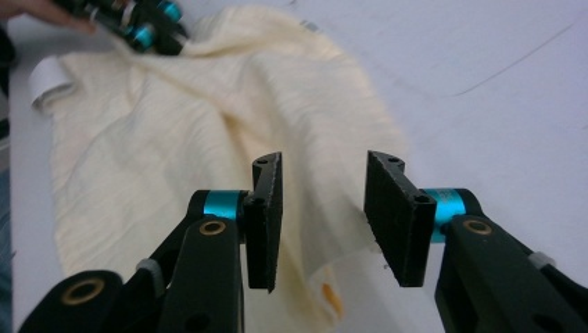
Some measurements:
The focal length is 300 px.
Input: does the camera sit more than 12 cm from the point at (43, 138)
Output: Yes
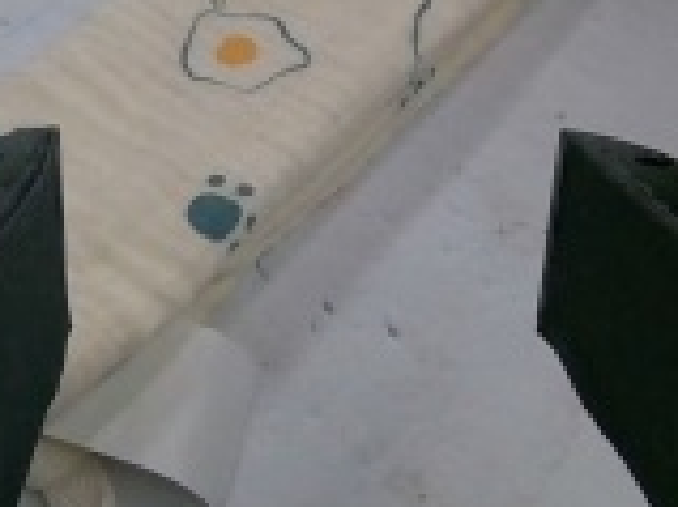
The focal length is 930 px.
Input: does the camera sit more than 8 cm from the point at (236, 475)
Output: Yes
